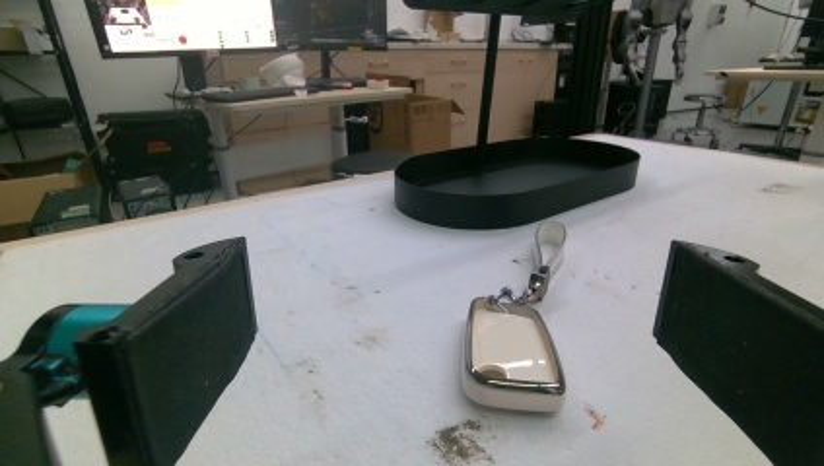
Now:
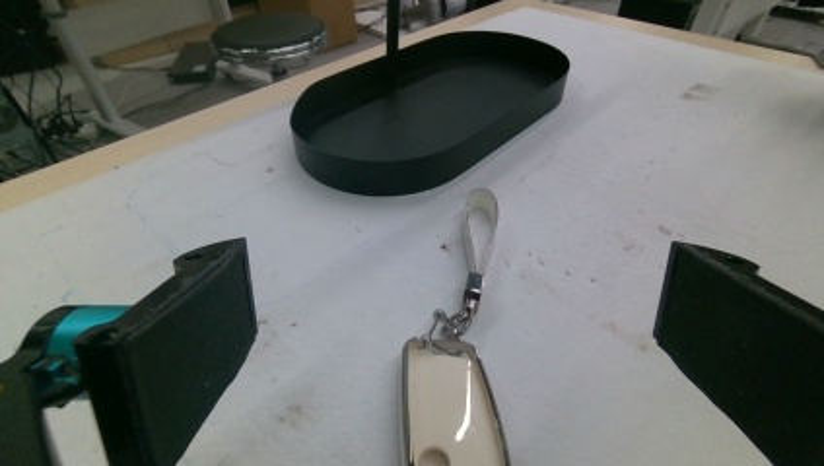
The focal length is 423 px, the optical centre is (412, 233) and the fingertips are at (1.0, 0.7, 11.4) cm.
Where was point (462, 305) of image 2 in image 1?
[528, 287]
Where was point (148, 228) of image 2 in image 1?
[274, 231]
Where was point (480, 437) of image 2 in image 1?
[538, 366]
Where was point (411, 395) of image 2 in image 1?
[475, 332]
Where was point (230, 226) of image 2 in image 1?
[335, 235]
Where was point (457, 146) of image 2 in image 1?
[534, 192]
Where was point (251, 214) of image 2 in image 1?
[353, 230]
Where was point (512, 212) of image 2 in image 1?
[580, 247]
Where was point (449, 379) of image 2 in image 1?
[512, 328]
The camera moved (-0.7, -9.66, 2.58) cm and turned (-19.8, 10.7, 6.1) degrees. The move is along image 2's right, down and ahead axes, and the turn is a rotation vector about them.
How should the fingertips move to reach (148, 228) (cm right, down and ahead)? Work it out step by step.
Same point in image 1: (274, 231)
Lens distortion: small
Without the rotation = (274, 231) rotated by (19.8, -10.7, -6.1) degrees = (159, 93)
Disparity in y = 93 - 228 = -135 px
Pixels from centre = 93 - 233 = -140 px
Depth = (focal length · move down - pixels from centre · move ahead) / disparity = (423 · (-9.66) - (-140) · 2.58) / (-135) = (-4086.18 - (-361.2)) / (-135) = -3724.98 / (-135) = 27.6 cm
Right of the camera ≈ -17.4 cm
Down from the camera ≈ -0.3 cm
From the fingertips = (right, down, depth) - fingertips = (-17.4, -0.3, 27.6) - (1.0, 0.7, 11.4) = (-18.4, -1.0, 16.2) cm
Between the fingers? no
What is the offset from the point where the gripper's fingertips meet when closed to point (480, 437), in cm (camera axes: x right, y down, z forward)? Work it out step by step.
Same point in image 1: (538, 366)
Lens distortion: small
Without the rotation = (538, 366) rotated by (19.8, -10.7, -6.1) degrees = (457, 205)
Disparity in y = 205 - 437 = -232 px
Pixels from centre = 205 - 233 = -28 px
Depth = (focal length · move down - pixels from centre · move ahead) / disparity = (423 · (-9.66) - (-28) · 2.58) / (-232) = (-4086.18 - (-72.24)) / (-232) = -4013.94 / (-232) = 17.3 cm
Right of the camera = (x - centre x) · depth / focal length = (480 - 412) · 17.3 / 423 = 2.8 cm
Down from the camera = (y - centre y) · depth / focal length = (437 - 233) · 17.3 / 423 = 8.3 cm
From the fingertips = (right, down, depth) - fingertips = (2.8, 8.3, 17.3) - (1.0, 0.7, 11.4) = (1.8, 7.6, 5.9) cm
Between the fingers? no
